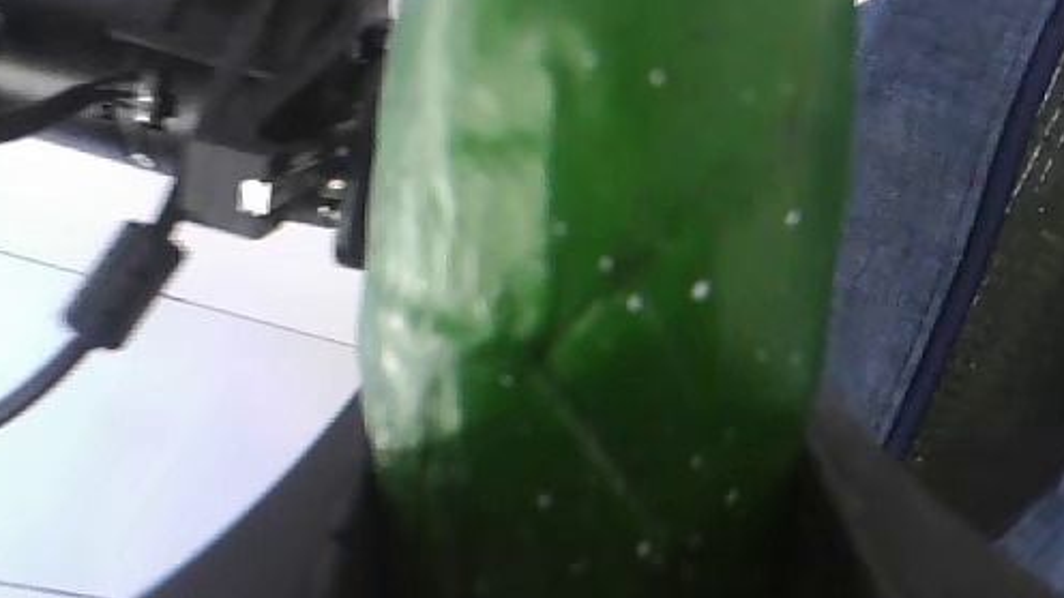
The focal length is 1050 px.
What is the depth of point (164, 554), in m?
1.48
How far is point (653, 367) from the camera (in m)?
0.08
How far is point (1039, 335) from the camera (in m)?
0.27
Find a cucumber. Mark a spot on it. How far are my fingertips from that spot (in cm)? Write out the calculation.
Where the fingertips would meet: pixel (586, 436), depth ≈ 12.1 cm
Cucumber: pixel (614, 127), depth ≈ 7.5 cm
Forward = object depth - fingertip depth = 7.5 - 12.1 = -4.6 cm
Right of the fingertips ≈ 0.2 cm
Down from the fingertips ≈ -3.2 cm
Total distance = √(forward² + right² + down²) = √((-4.6)² + 0.2² + (-3.2)²) = 5.6 cm
